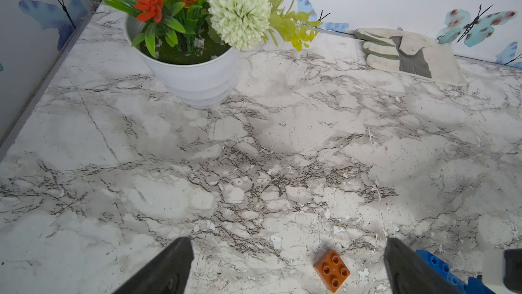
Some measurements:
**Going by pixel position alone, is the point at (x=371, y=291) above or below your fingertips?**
below

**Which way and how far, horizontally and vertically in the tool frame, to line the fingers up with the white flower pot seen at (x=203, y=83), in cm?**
left 10.1 centimetres and up 2.9 centimetres

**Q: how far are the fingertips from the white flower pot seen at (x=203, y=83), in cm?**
21.1 centimetres

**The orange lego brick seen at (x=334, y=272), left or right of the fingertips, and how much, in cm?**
right 6.0 centimetres

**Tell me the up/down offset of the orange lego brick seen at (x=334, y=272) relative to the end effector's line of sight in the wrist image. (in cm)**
down 16.4 centimetres

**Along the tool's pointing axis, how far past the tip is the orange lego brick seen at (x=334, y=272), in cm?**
8.2 centimetres

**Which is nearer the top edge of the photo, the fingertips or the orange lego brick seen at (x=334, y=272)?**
the fingertips

